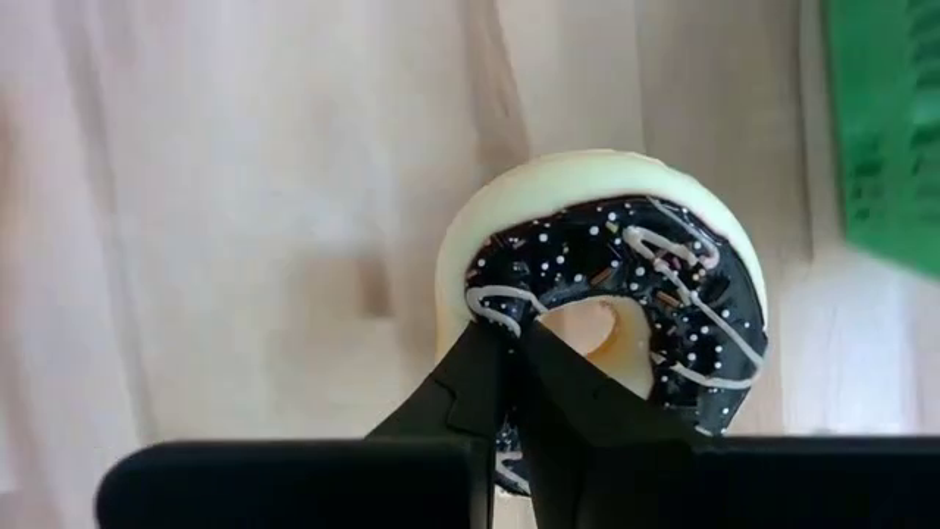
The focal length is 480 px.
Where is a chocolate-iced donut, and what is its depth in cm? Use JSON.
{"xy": [624, 235], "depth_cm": 9.5}
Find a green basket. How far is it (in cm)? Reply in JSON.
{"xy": [883, 31], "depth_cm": 12.8}
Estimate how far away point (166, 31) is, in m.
0.146
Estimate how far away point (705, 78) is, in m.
0.155
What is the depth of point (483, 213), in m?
0.098
